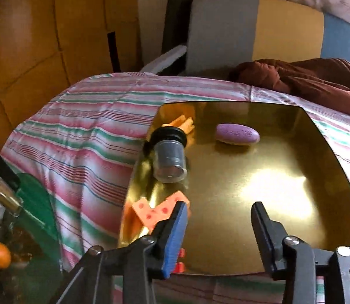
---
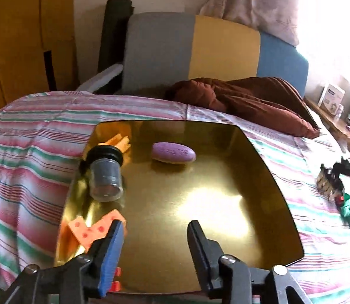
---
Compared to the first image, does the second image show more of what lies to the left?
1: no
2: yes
1: no
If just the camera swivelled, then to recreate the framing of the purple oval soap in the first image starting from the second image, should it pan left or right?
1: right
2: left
2: left
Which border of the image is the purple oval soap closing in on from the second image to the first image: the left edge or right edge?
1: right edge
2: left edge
1: right edge
